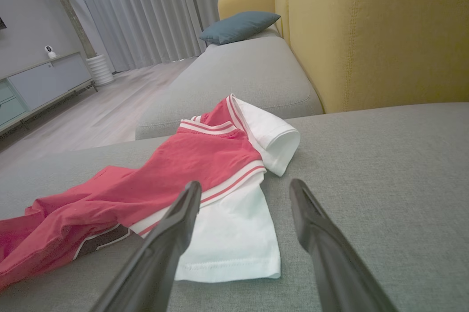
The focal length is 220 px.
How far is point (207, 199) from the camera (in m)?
0.249
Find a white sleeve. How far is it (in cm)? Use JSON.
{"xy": [232, 232], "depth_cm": 21.3}
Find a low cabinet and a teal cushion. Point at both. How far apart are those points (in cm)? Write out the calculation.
Low cabinet: pixel (18, 88), depth ≈ 186.9 cm
Teal cushion: pixel (238, 26), depth ≈ 147.4 cm
Gap in the image plane ≈ 198.1 cm
Depth gap = 186.9 - 147.4 = 39.5 cm
Straight-line distance = √(gap in the image plane² + depth gap²) = √(198.1² + 39.5²) = 202.0 cm
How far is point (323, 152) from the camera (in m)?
0.298
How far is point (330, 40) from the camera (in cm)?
50.3
